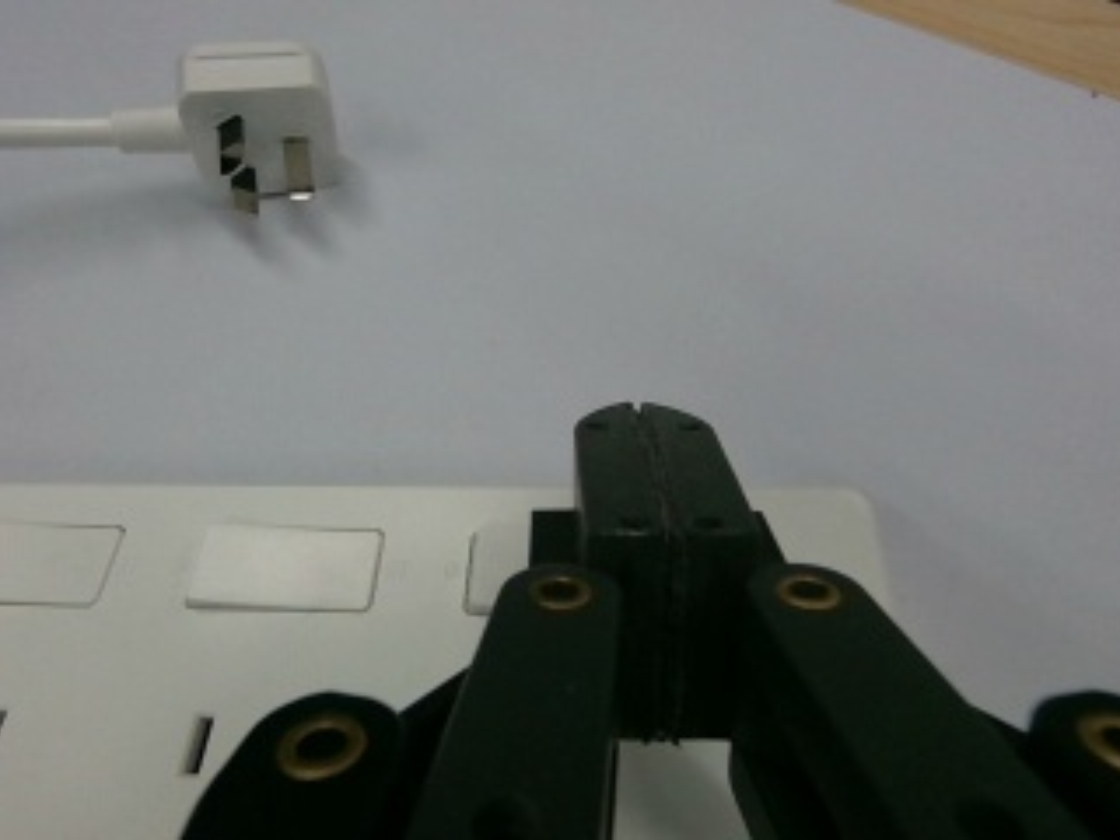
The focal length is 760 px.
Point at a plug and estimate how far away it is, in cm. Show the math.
Pixel: (253, 85)
Endpoints: (247, 44), (266, 197)
Apparent span = sqrt((266 - 247)^2 + (197 - 44)^2) = 154 px
Real span ≈ 3.7 cm
Distance from the camera = focal length * real span / apparent span = 760 * 3.7 / 154 = 18.3 cm
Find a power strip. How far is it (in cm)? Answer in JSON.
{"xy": [78, 628], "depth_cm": 11.5}
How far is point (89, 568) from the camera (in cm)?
12.0
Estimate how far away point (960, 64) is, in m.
0.23
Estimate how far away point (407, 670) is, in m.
0.11
